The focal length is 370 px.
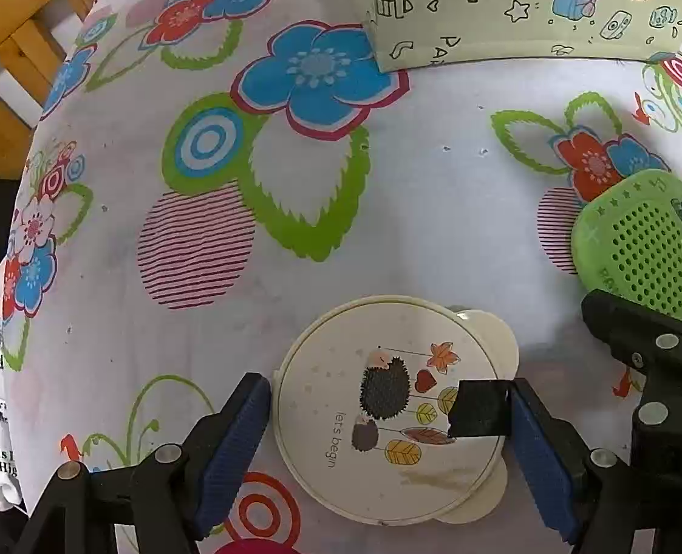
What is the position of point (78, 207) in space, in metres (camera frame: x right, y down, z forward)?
(-0.143, -0.037, 0.163)

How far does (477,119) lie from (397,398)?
0.12 metres

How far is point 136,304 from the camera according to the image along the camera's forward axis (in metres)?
0.14

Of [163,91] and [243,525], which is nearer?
[243,525]

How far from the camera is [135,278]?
0.14 m

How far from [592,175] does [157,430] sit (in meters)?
0.21

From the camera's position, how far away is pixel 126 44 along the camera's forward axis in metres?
0.21

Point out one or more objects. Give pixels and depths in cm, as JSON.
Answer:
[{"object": "flowered bedsheet", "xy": [439, 196], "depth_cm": 13.8}, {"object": "green case", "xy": [647, 245], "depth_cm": 11.4}, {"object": "round cream case", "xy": [379, 421], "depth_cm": 10.4}]

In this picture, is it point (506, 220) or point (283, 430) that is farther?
point (506, 220)

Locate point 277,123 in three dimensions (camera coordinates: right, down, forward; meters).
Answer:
(-0.030, -0.070, 0.159)

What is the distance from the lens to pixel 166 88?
0.18 meters

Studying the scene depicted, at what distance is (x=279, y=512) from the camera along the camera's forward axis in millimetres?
110

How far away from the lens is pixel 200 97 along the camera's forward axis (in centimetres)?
17.3

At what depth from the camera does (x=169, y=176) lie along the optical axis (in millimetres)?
159

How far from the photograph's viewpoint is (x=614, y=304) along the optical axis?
9.8 cm

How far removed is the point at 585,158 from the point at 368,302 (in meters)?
0.12

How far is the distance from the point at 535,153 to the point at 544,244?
0.04m

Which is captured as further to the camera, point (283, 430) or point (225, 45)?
point (225, 45)
